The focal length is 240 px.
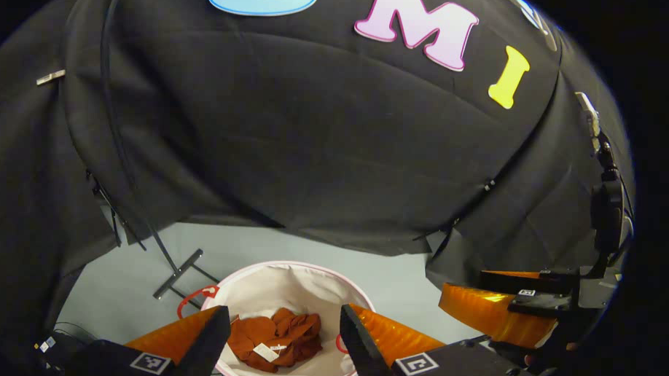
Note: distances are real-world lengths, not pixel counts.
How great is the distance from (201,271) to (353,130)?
2.735 feet

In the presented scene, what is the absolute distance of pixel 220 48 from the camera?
0.425m

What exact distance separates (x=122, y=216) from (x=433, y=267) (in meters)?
1.557

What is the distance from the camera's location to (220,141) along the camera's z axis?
0.613 meters

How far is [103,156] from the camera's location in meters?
0.513

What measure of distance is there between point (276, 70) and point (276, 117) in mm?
150

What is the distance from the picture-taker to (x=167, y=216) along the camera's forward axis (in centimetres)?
79.4

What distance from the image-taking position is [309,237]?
1015 millimetres

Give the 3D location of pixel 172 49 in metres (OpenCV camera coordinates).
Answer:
(-0.380, -0.428, 0.387)

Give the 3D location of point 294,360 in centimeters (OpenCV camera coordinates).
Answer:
(-7.5, 50.8, 44.5)

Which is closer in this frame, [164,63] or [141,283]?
[164,63]

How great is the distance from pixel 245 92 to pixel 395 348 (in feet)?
2.063

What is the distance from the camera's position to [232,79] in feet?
1.615

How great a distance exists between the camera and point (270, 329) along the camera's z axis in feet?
1.590

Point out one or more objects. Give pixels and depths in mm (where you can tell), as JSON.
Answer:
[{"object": "dark stand pole", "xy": [118, 127]}, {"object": "rust-brown garment", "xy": [276, 340], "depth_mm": 454}, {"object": "white laundry hamper", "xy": [286, 282]}]

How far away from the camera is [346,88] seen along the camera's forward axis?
54.8cm

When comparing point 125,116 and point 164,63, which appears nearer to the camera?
point 164,63

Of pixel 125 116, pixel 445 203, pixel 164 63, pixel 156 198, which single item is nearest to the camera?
pixel 164 63
